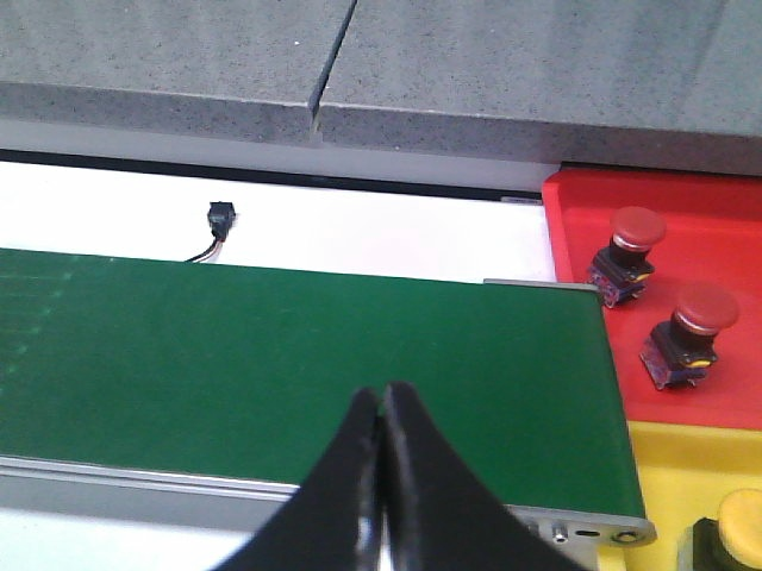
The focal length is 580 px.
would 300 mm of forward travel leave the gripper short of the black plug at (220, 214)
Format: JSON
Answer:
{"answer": true}
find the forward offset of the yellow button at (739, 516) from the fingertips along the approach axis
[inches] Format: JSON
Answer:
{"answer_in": 4.9}
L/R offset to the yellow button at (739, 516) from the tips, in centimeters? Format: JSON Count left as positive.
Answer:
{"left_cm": -16.9}
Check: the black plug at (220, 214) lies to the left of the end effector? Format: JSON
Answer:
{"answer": true}
